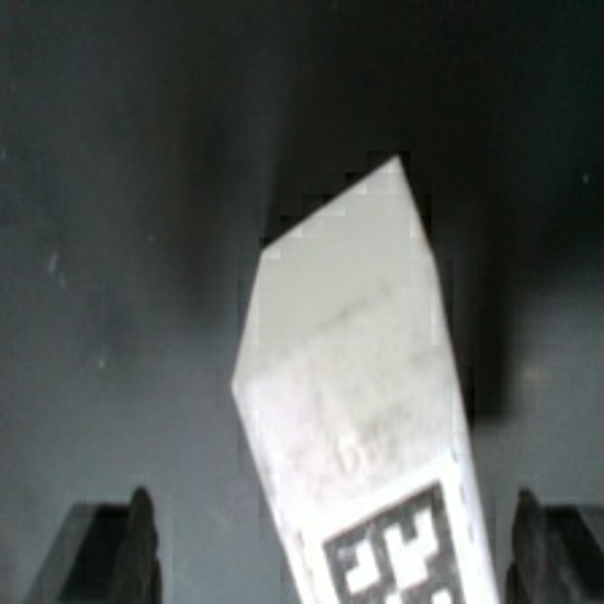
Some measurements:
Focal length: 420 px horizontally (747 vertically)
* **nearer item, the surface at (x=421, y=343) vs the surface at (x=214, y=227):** The surface at (x=421, y=343).
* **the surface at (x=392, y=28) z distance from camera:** 3.1 inches.
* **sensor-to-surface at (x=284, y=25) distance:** 3.1 inches.
